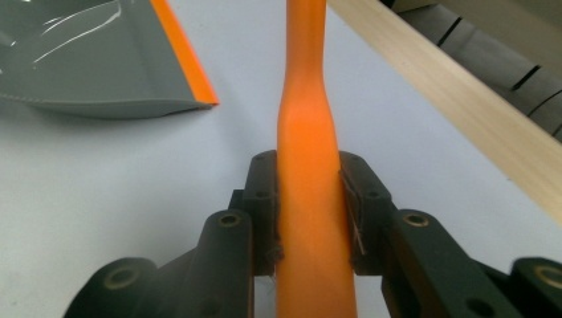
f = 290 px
The distance from the camera to point 338,213 is 0.083 metres.
The distance between the lens and point 21,149 is 0.176 metres.
Looking at point 37,211 and point 48,80, the camera sits closer to point 37,211.
Point 37,211 lies at a distance from point 55,21 of about 0.189 metres.
The distance of point 21,149 from point 48,80 is about 0.063 metres.
